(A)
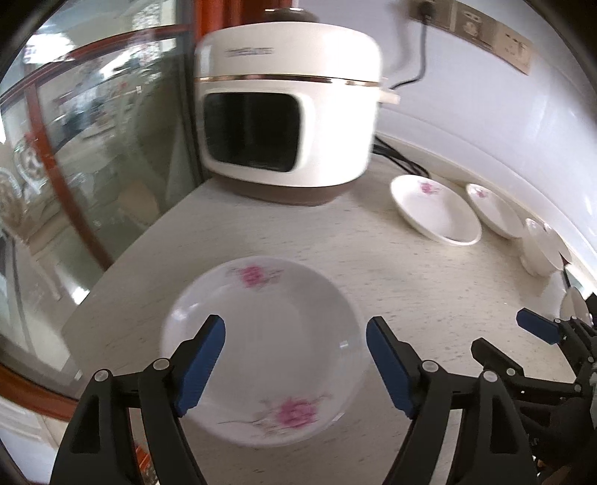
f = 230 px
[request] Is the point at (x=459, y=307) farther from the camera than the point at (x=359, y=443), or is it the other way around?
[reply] the point at (x=459, y=307)
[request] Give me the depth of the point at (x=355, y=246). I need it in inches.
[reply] 9.0 in
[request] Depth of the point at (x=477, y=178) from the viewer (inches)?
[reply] 11.5 in
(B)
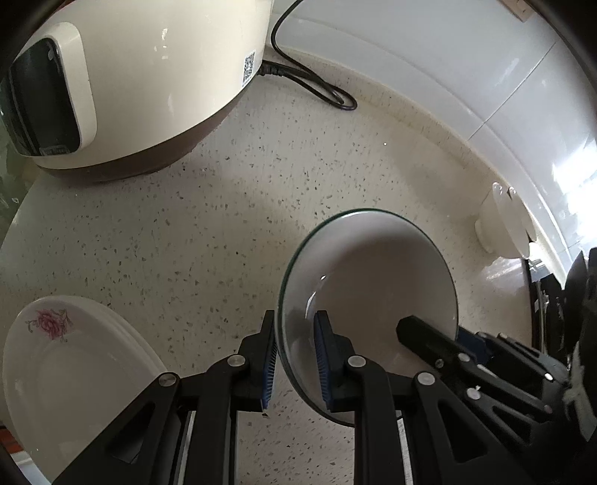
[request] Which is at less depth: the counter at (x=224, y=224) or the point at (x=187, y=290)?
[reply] the point at (x=187, y=290)
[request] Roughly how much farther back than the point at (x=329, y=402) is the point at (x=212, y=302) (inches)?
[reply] 2.3 in
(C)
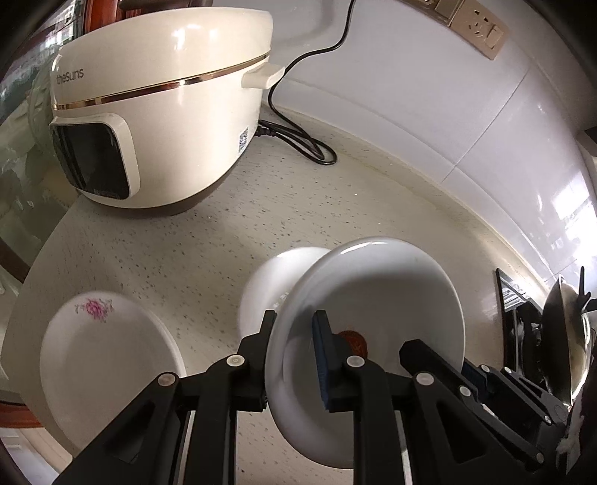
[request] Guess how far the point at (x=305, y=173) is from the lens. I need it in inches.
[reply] 11.4 in
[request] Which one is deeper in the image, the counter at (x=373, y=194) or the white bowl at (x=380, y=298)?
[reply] the counter
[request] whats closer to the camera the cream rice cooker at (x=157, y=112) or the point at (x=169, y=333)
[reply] the cream rice cooker at (x=157, y=112)
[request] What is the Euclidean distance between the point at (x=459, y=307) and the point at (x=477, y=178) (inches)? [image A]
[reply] 10.2 in
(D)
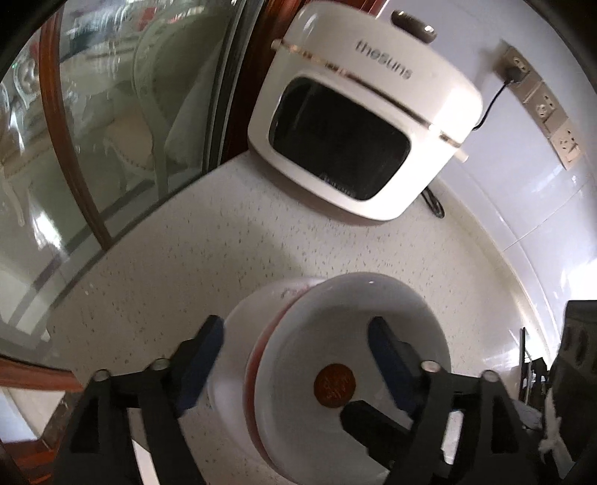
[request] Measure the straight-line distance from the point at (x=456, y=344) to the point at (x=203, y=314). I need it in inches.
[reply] 11.2 in
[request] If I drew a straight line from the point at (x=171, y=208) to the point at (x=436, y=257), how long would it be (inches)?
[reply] 13.2 in
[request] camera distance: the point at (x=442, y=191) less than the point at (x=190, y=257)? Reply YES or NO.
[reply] NO
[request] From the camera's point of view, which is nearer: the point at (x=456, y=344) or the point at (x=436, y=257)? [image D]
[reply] the point at (x=456, y=344)
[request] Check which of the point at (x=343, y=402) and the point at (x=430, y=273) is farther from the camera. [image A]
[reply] the point at (x=430, y=273)
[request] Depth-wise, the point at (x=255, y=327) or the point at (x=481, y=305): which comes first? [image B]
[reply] the point at (x=255, y=327)
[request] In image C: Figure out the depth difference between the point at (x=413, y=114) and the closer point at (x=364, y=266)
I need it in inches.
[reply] 4.9 in
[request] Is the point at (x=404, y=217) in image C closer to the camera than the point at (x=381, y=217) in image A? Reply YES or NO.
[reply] NO
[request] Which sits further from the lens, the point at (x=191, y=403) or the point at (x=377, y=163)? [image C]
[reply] the point at (x=377, y=163)
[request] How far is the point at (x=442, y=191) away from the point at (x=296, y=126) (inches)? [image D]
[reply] 13.0 in
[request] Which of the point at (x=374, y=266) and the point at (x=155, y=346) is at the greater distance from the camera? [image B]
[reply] the point at (x=374, y=266)
